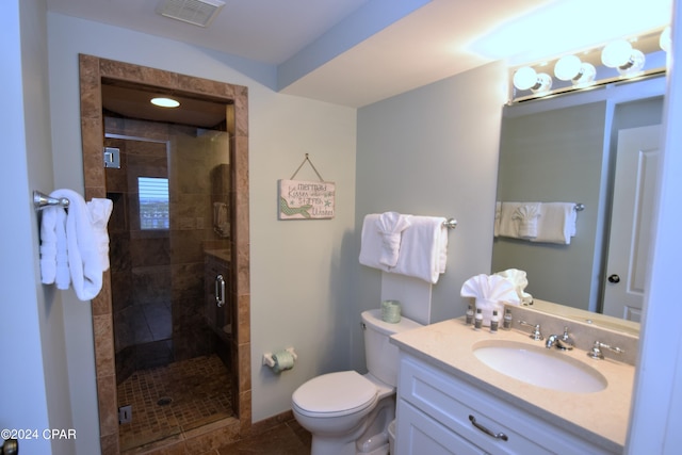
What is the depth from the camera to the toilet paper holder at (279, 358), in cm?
223.2
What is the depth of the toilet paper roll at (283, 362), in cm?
223.4
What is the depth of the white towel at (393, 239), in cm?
204.2
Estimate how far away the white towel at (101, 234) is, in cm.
126.1
